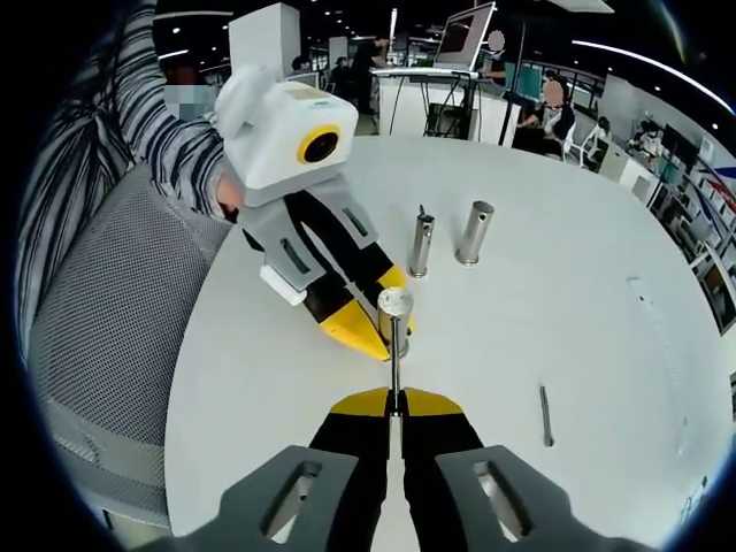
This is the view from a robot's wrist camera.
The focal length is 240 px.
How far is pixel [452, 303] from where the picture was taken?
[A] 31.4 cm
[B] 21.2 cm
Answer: [B] 21.2 cm
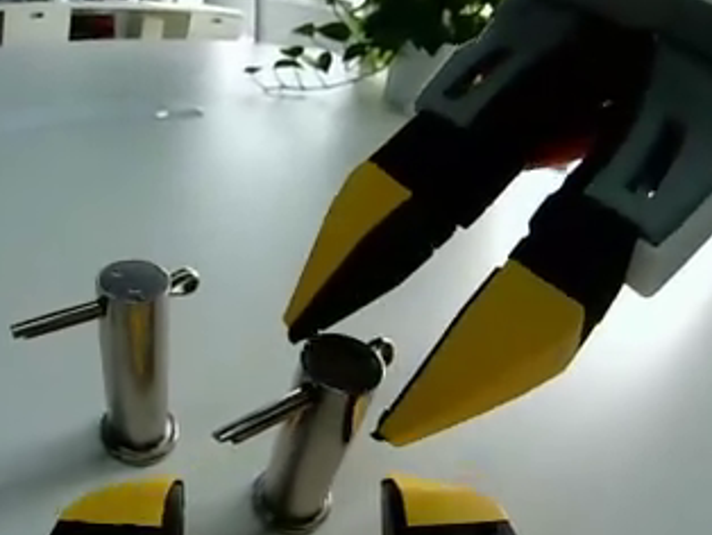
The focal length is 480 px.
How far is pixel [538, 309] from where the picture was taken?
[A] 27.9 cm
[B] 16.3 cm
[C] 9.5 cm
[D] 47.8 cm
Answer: [C] 9.5 cm
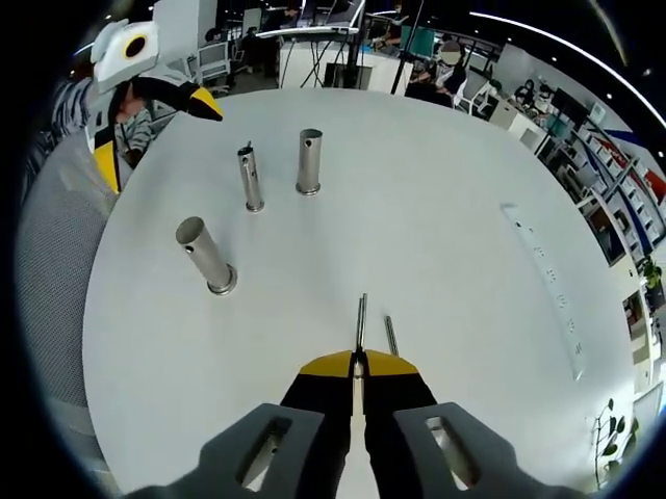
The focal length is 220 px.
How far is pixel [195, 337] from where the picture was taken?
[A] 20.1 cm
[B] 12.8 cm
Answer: [B] 12.8 cm
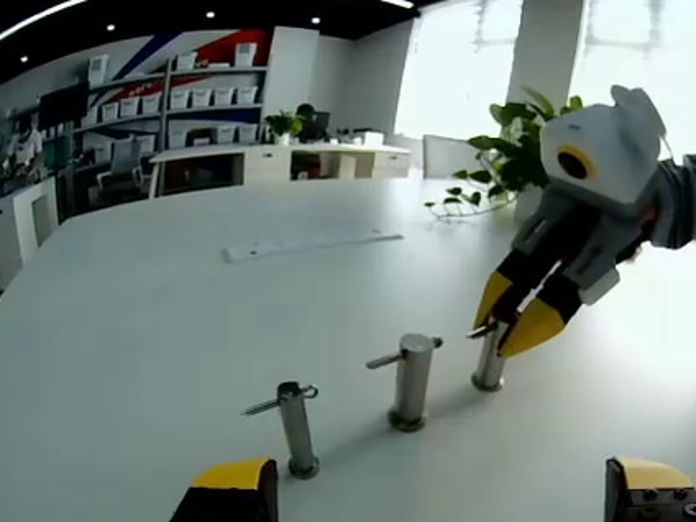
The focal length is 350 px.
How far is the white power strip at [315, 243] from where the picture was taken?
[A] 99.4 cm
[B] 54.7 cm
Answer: [B] 54.7 cm
